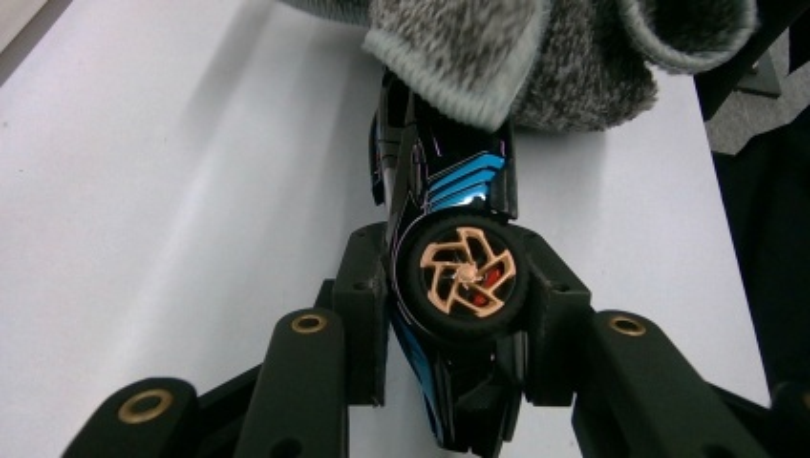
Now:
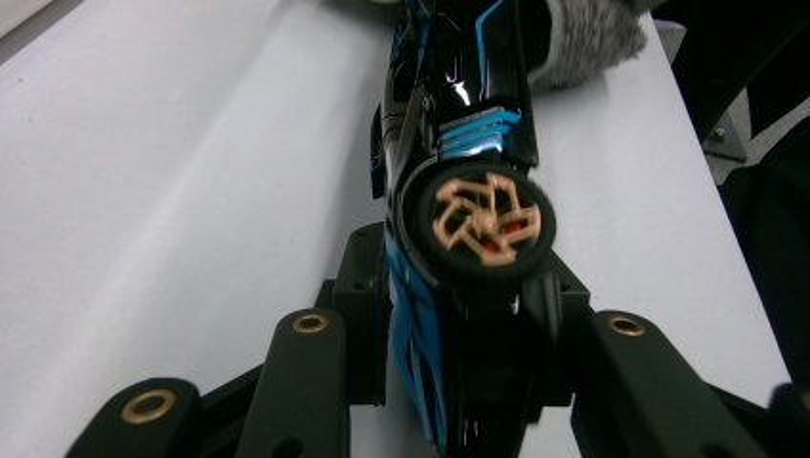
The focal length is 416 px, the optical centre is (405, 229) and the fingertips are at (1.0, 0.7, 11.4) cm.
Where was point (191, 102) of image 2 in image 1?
[179, 136]
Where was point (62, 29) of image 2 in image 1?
[43, 51]
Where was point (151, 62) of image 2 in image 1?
[135, 91]
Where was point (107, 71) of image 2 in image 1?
[91, 106]
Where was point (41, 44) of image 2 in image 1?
[21, 78]
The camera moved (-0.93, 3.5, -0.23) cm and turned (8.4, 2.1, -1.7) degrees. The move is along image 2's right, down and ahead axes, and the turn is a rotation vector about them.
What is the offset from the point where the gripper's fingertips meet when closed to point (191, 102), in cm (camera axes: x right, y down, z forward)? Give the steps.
Same point in image 1: (179, 136)
Lens distortion: small
With the camera's turn undone = (179, 136) rotated by (-8.4, -2.1, 1.7) degrees = (166, 190)
Shift in y = 190 - 102 = 88 px
Pixels from centre = 190 - 229 = -39 px
Depth = (focal length × move down - pixels from centre × move ahead) / shift = (416 × 3.5 - (-39) × (-0.23)) / 88 = (1456 - 8.97) / 88 = 1447.03 / 88 = 16.4 cm
Right of the camera = (x - centre x) × depth / focal length = (191 - 405) × 16.4 / 416 = -8.4 cm
Down from the camera = (y - centre y) × depth / focal length = (102 - 229) × 16.4 / 416 = -5.0 cm
Offset = (right, down, depth) - fingertips = (-8.4, -5.0, 16.4) - (1.0, 0.7, 11.4) = (-9.4, -5.7, 5.0) cm
Would the fingertips close on that exact spot? no
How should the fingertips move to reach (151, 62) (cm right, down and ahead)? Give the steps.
Same point in image 1: (135, 91)
Lens distortion: small
With the camera's turn undone = (135, 91) rotated by (-8.4, -2.1, 1.7) degrees = (127, 146)
Shift in y = 146 - 62 = 84 px
Pixels from centre = 146 - 229 = -83 px
Depth = (focal length × move down - pixels from centre × move ahead) / shift = (416 × 3.5 - (-83) × (-0.23)) / 84 = (1456 - 19.09) / 84 = 1436.91 / 84 = 17.1 cm
Right of the camera = (x - centre x) × depth / focal length = (151 - 405) × 17.1 / 416 = -10.4 cm
Down from the camera = (y - centre y) × depth / focal length = (62 - 229) × 17.1 / 416 = -6.9 cm
Offset = (right, down, depth) - fingertips = (-10.4, -6.9, 17.1) - (1.0, 0.7, 11.4) = (-11.4, -7.6, 5.7) cm
Would the fingertips close on that exact spot? no
